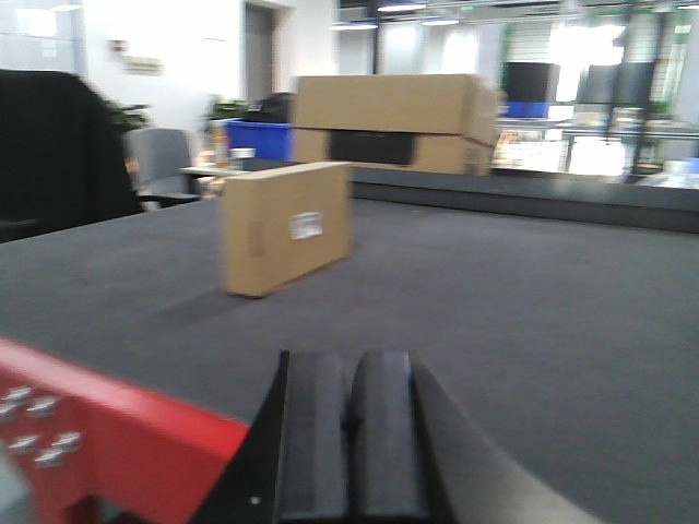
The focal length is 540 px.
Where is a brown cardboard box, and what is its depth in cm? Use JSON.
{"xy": [285, 215], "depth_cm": 66.3}
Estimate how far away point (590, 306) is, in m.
0.65
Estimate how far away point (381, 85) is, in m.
1.22
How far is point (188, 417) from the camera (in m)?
0.40
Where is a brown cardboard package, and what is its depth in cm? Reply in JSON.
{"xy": [435, 119], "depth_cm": 117.2}
